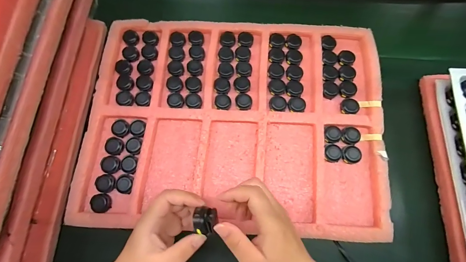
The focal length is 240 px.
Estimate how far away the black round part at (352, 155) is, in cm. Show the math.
Edge pixels: (342, 154), (361, 154)
Real size ≈ 3.2 cm
Apparent size = 361 − 342 = 19 px
Distance = focal length × real size / apparent size = 240 × 3.2 / 19 = 40.4 cm
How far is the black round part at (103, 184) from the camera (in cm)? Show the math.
Edge pixels: (94, 183), (115, 183)
Real size ≈ 3.3 cm
Apparent size = 115 − 94 = 21 px
Distance = focal length × real size / apparent size = 240 × 3.3 / 21 = 37.7 cm
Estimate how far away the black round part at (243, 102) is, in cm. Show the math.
Edge pixels: (235, 101), (252, 101)
Real size ≈ 3.0 cm
Apparent size = 252 − 235 = 17 px
Distance = focal length × real size / apparent size = 240 × 3.0 / 17 = 42.4 cm
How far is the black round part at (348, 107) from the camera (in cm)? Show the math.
Edge pixels: (340, 106), (359, 106)
Real size ≈ 3.4 cm
Apparent size = 359 − 340 = 19 px
Distance = focal length × real size / apparent size = 240 × 3.4 / 19 = 42.9 cm
